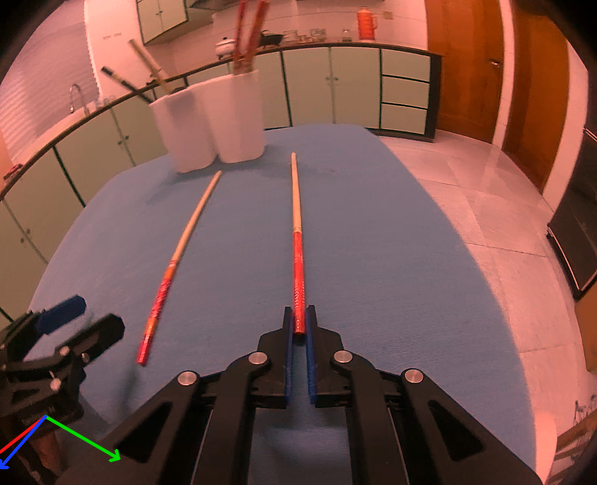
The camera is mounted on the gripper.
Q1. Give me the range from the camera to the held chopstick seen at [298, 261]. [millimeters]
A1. 154

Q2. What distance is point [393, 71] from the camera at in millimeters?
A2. 1158

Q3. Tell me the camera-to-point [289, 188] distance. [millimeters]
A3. 229

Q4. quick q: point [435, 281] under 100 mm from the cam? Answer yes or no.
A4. No

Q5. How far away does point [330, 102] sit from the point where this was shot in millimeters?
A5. 1496

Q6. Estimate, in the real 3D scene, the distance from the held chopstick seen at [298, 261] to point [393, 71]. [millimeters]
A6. 1802

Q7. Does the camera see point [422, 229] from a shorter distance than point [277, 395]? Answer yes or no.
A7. No

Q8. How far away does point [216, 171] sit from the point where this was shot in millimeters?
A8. 280

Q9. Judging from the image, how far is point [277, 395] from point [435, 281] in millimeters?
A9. 130

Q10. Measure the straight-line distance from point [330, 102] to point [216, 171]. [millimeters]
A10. 1661

